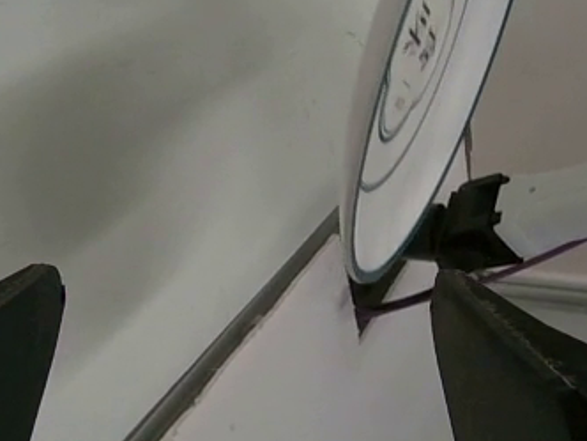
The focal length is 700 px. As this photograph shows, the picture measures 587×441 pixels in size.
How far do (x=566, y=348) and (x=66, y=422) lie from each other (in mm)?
343

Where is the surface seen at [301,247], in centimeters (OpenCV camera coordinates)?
(0.7, 2.3, 61.0)

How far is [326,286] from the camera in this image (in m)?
0.642

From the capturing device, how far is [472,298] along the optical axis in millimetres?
123

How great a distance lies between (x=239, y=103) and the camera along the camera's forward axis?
0.512 meters

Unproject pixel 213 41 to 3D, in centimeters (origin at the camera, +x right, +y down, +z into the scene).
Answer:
(-5.6, -12.4, 47.8)

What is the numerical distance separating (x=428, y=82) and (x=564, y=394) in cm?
21.3

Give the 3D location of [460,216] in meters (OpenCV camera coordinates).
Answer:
(0.161, -0.004, 0.679)

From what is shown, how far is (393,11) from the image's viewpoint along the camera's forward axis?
0.654ft

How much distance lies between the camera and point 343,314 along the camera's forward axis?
68.1cm

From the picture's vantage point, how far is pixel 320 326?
639mm

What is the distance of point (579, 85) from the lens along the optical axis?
0.885 metres

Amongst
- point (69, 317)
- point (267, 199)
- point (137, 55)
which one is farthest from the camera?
point (267, 199)

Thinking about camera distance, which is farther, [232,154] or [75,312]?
[232,154]

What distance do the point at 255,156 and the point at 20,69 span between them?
0.224 m

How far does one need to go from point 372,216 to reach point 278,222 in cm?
32.5

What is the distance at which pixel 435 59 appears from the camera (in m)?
0.277

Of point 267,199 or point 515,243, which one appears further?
point 515,243

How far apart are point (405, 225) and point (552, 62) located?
2.245 ft

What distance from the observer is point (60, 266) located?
373mm

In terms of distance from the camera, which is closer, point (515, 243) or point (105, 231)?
point (105, 231)

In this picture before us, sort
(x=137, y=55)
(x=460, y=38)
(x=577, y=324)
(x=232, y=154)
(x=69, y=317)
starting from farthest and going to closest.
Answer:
(x=577, y=324), (x=232, y=154), (x=137, y=55), (x=69, y=317), (x=460, y=38)

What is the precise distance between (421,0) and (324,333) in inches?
17.85
